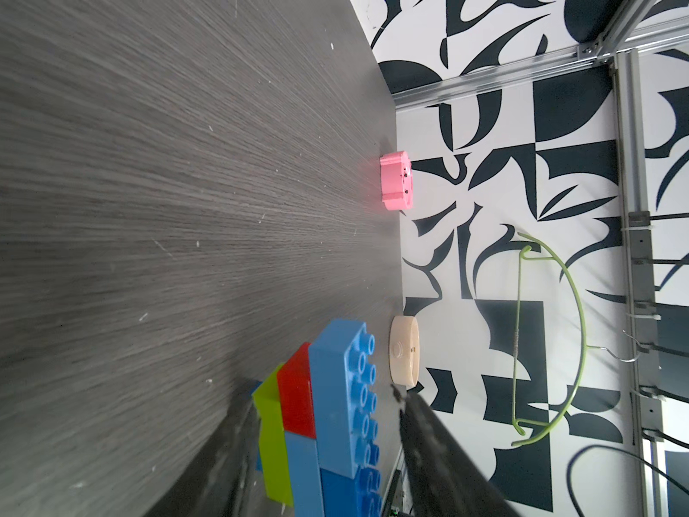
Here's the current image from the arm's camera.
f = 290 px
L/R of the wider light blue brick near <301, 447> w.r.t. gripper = left
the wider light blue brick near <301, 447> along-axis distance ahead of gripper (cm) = 2.4
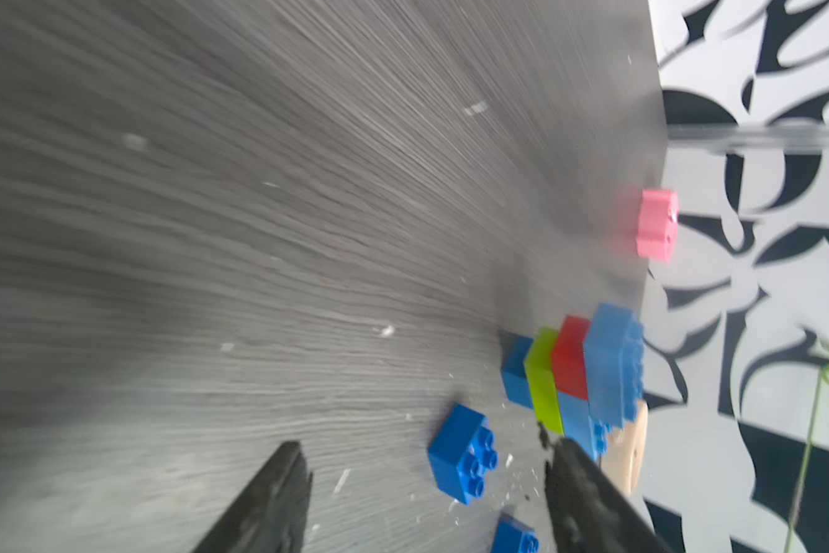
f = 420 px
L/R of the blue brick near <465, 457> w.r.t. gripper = right
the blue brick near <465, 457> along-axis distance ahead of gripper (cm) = 7.8
